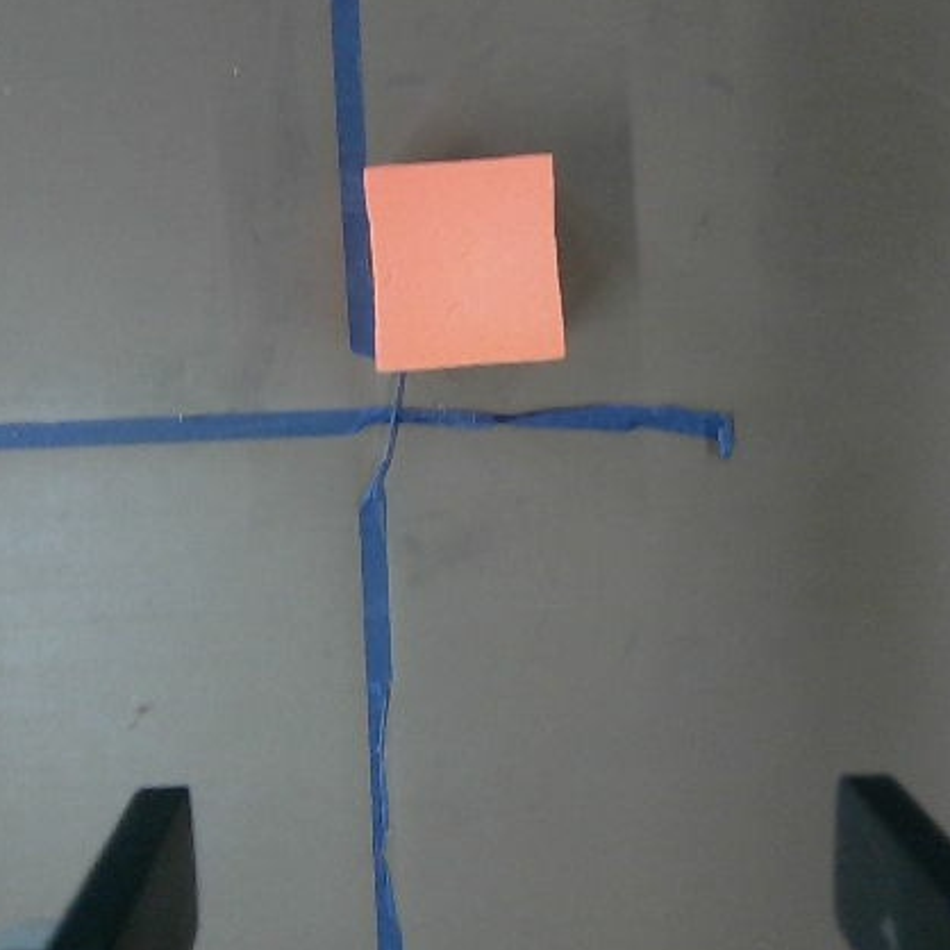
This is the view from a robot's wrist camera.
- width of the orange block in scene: 0.06 meters.
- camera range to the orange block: 0.32 meters.
